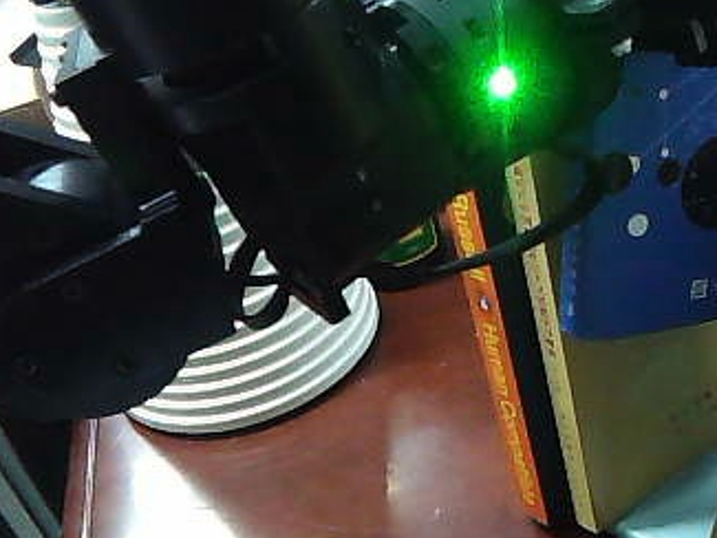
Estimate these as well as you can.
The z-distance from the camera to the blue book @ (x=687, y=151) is 32.5 centimetres.
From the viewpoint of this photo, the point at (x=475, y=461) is 49.9 centimetres away.
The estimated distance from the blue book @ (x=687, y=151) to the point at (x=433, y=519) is 22.9 centimetres.
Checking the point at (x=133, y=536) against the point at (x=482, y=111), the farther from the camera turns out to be the point at (x=133, y=536).
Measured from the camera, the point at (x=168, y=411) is 56.8 centimetres away.
